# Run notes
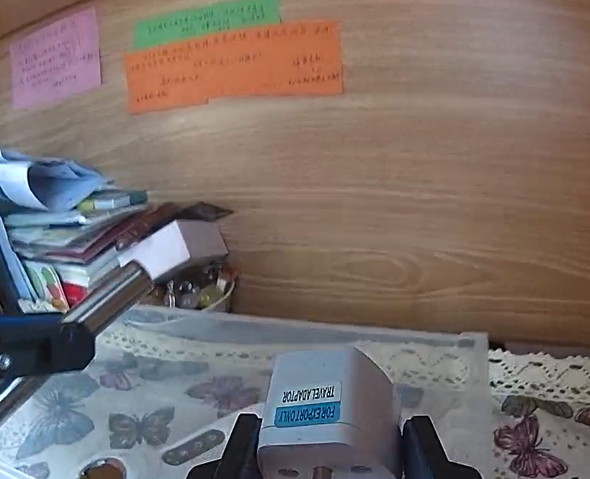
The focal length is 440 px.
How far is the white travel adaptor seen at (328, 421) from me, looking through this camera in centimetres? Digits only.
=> 9
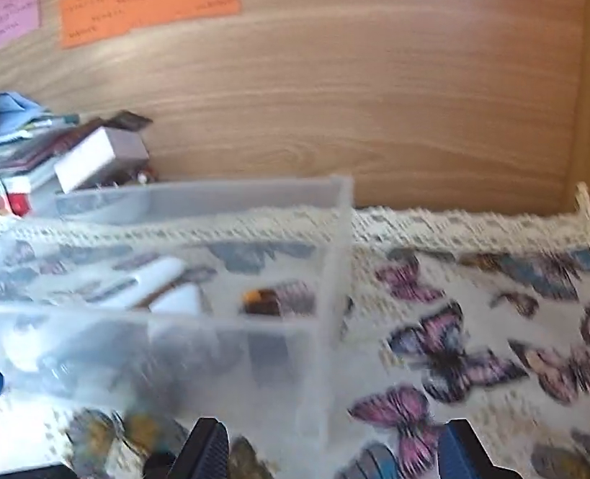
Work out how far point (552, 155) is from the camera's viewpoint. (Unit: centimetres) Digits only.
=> 38
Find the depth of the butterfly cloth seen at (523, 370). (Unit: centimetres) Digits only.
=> 22
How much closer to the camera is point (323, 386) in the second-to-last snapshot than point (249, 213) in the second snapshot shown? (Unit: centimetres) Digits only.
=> 29
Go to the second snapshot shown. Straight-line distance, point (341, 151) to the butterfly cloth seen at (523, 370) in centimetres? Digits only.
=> 27
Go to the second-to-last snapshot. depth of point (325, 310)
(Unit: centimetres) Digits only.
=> 41
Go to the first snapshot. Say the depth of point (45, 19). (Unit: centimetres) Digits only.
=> 38
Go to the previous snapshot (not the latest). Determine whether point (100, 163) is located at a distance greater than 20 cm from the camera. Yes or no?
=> Yes
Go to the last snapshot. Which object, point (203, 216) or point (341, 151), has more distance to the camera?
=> point (341, 151)
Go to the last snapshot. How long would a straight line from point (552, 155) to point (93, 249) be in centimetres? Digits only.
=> 45
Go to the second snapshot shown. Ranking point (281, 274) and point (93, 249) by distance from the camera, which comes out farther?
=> point (93, 249)
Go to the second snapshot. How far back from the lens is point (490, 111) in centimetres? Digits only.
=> 38
